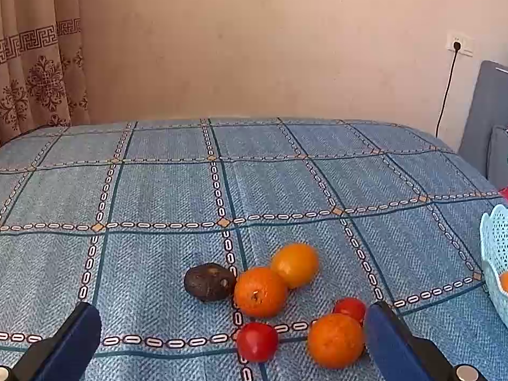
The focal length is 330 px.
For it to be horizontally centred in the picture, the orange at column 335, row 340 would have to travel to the left.
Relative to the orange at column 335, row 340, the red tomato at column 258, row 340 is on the left in the image.
